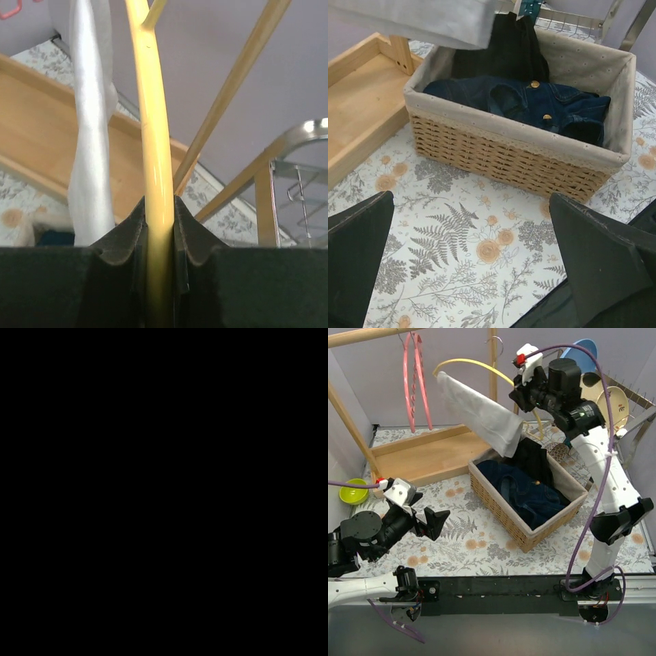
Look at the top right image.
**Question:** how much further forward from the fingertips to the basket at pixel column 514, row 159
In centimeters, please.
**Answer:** ~22.4 centimeters

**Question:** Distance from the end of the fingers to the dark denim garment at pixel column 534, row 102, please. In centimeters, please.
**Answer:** ~42.4 centimeters

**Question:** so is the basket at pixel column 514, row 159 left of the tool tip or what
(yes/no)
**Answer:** no

